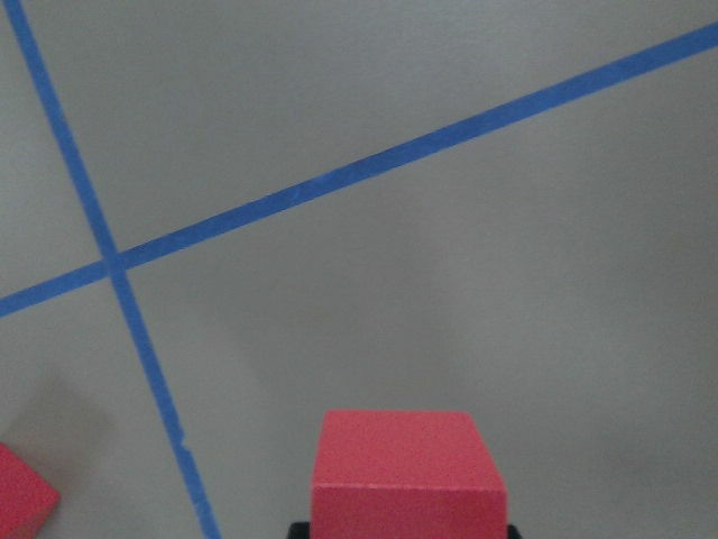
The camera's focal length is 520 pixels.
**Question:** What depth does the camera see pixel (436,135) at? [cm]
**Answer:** 25.0 cm.

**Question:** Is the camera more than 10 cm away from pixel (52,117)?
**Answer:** Yes.

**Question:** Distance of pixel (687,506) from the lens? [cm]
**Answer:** 24.5 cm.

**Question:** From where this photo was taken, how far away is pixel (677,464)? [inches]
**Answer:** 9.6 in.

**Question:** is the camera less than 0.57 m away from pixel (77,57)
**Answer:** Yes.

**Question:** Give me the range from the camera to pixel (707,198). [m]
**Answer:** 0.235 m.

